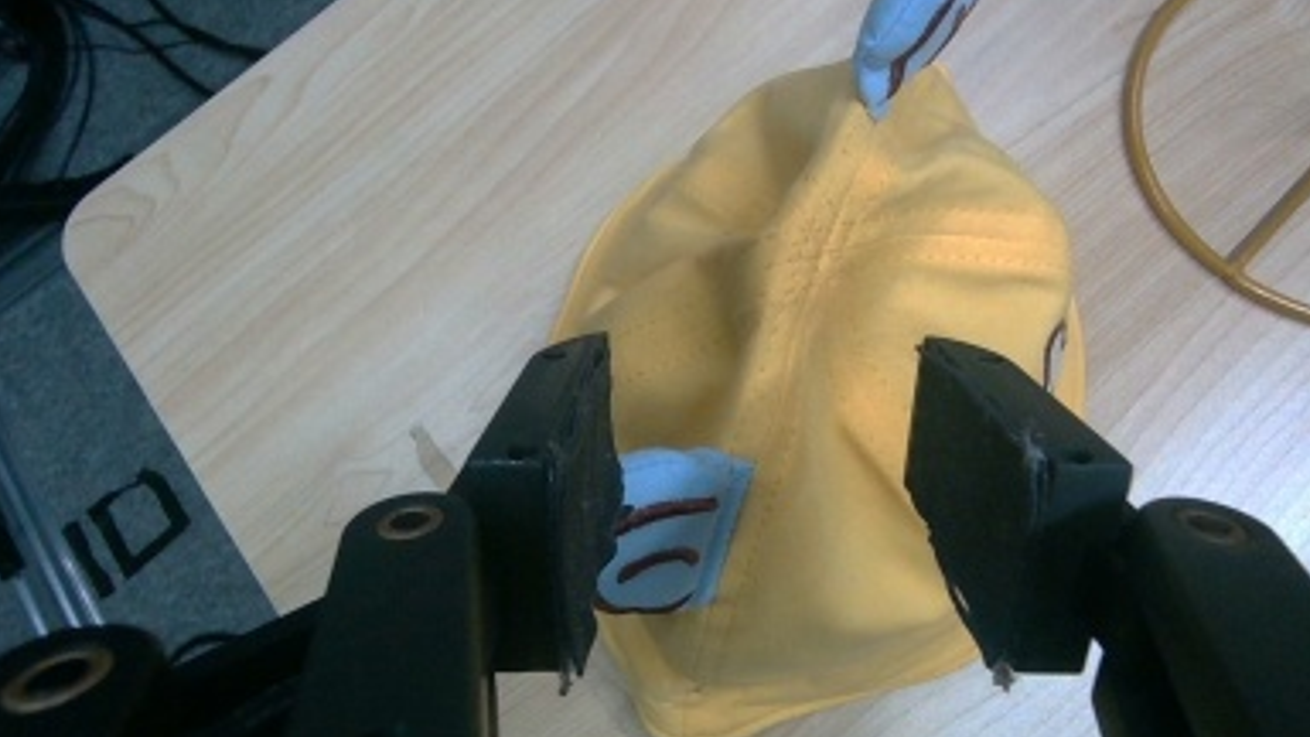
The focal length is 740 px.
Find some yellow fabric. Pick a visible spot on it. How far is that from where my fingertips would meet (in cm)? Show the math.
Where the fingertips would meet: at (758, 422), depth ~ 11.4 cm
Yellow fabric: at (837, 237), depth ~ 14.7 cm
Ahead = object depth - fingertip depth = 14.7 - 11.4 = 3.3 cm
Right of the fingertips ~ 1.9 cm
Down from the fingertips ~ -3.4 cm
Total distance = sqrt(ahead**2 + right**2 + down**2) = sqrt(3.3**2 + 1.9**2 + (-3.4)**2) = 5.1 cm
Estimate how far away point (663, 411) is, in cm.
17.5
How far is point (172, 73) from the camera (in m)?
1.110
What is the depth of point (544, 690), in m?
0.255
